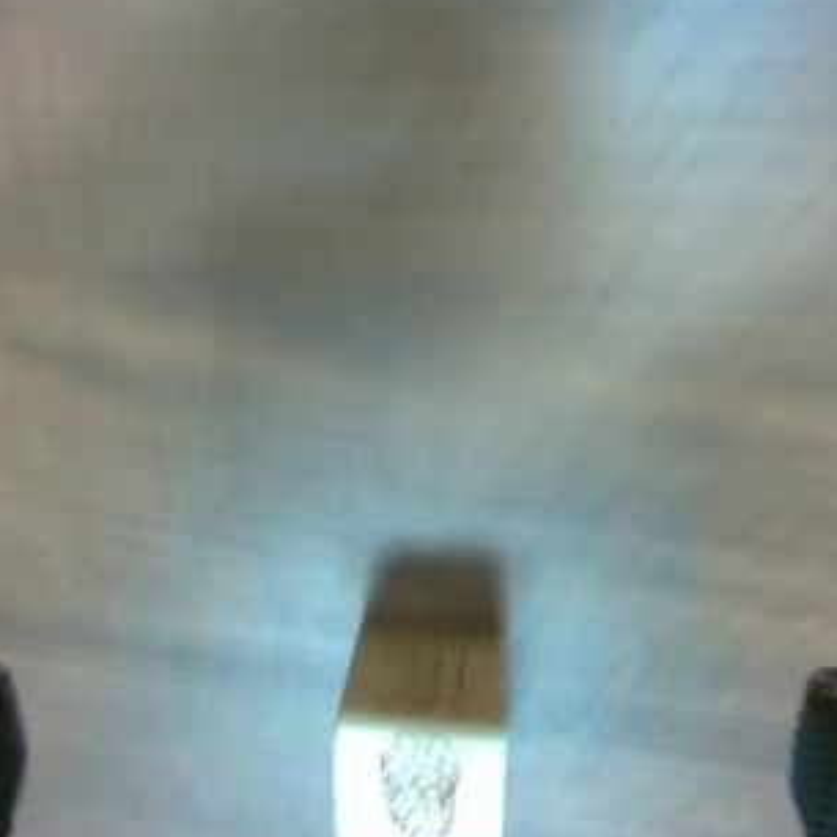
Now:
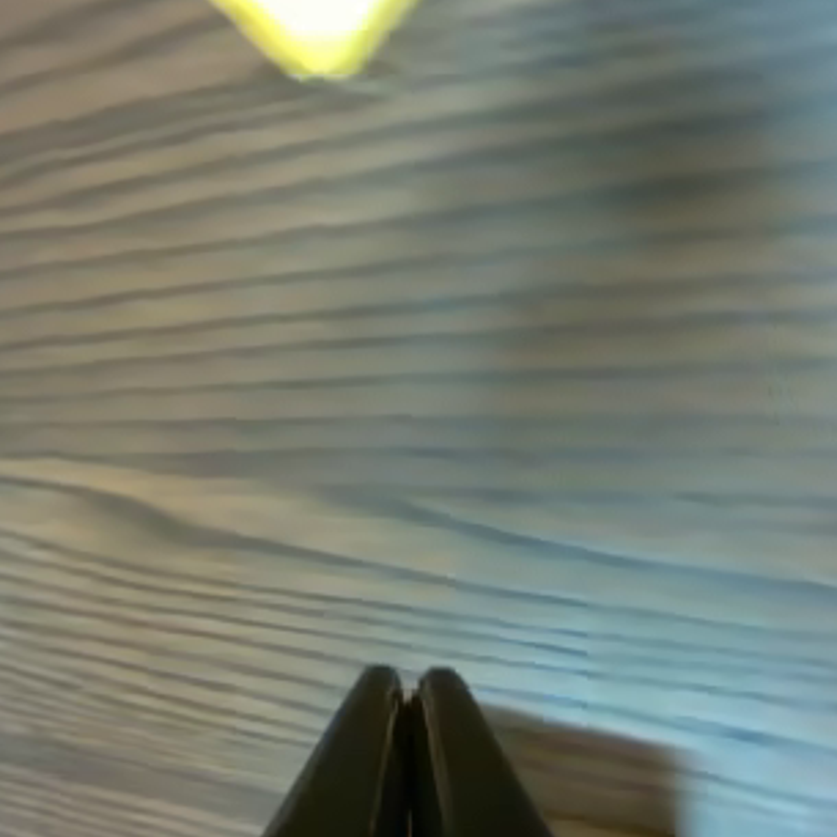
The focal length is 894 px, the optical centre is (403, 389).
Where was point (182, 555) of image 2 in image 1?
[101, 377]
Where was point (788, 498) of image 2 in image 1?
[755, 342]
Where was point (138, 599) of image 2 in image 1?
[41, 426]
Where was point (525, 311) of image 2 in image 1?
[527, 131]
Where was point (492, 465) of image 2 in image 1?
[469, 293]
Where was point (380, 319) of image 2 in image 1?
[366, 125]
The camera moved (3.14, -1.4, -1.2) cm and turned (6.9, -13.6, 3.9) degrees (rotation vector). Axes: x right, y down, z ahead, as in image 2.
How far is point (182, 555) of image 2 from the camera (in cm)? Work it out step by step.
In image 1: (101, 377)
Lens distortion: small
Corrected for the turn = (101, 377) rotated by (-6.9, 13.6, -3.9) degrees = (326, 496)
Parallax in x = 326 - 182 = 144 px
Pixels from centre = 326 - 403 = -77 px
Depth = (focal length * move right - pixels from centre * move ahead) / parallax = (894 * 3.14 - (-77) * (-1.2)) / 144 = (2807.16 - 92.4) / 144 = 2714.76 / 144 = 18.9 cm
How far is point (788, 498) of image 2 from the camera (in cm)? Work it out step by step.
In image 1: (755, 342)
Lens distortion: small
Corrected for the turn = (755, 342) rotated by (-6.9, 13.6, -3.9) degrees = (1030, 416)
Parallax in x = 1030 - 788 = 242 px
Pixels from centre = 1030 - 403 = 627 px
Depth = (focal length * move right - pixels from centre * move ahead) / parallax = (894 * 3.14 - 627 * (-1.2)) / 242 = (2807.16 - (-752.4)) / 242 = 3559.56 / 242 = 14.7 cm
